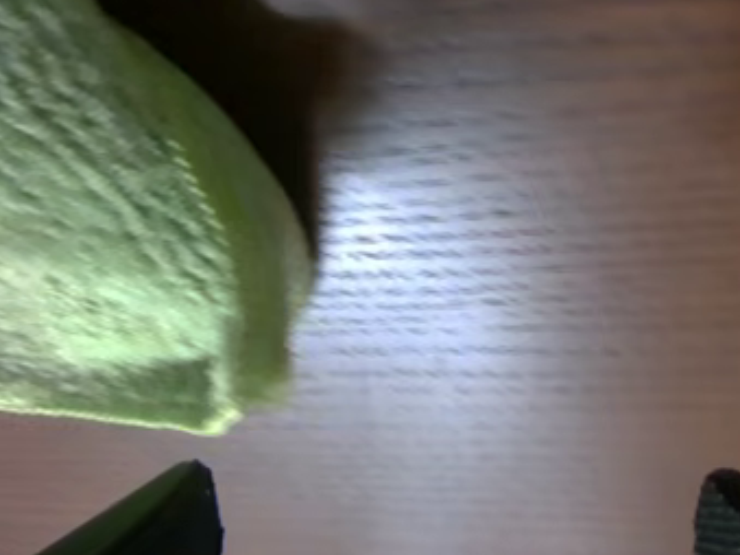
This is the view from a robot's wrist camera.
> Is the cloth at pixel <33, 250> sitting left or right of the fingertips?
left
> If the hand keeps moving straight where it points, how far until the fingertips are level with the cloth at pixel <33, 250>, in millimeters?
23 mm
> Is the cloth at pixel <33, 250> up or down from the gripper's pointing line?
up
